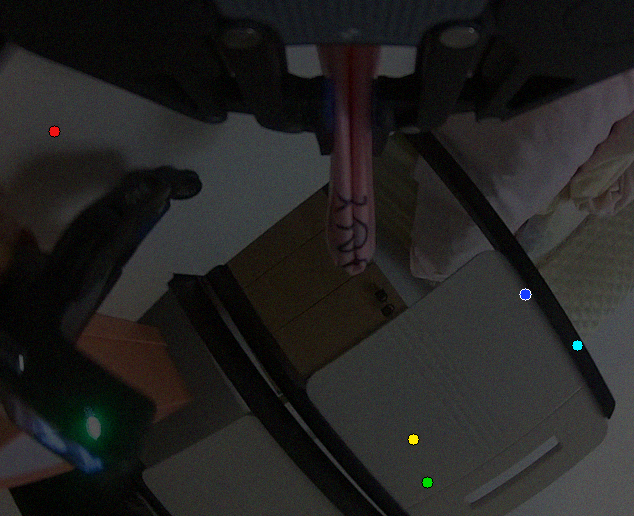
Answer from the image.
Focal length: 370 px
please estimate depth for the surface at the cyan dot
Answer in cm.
roughly 37 cm
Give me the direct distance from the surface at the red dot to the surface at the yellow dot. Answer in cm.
roughly 48 cm
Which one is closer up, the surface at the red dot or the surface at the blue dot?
the surface at the red dot
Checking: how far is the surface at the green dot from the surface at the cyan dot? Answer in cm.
roughly 27 cm
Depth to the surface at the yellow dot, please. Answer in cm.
roughly 42 cm
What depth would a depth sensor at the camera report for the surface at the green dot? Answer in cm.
roughly 41 cm
